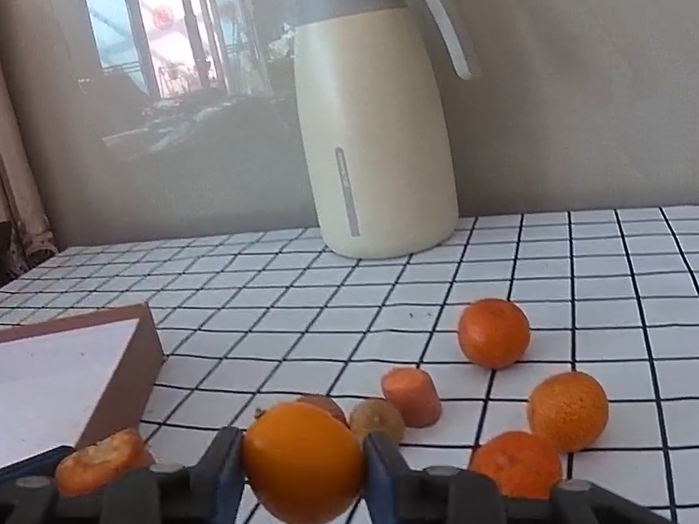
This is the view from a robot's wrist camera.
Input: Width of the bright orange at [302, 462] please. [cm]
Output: 2.5
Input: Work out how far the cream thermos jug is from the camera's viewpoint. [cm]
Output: 49.8
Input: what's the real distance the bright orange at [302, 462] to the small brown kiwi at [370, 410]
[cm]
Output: 17.2
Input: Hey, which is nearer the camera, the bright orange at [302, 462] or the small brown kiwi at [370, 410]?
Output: bright orange
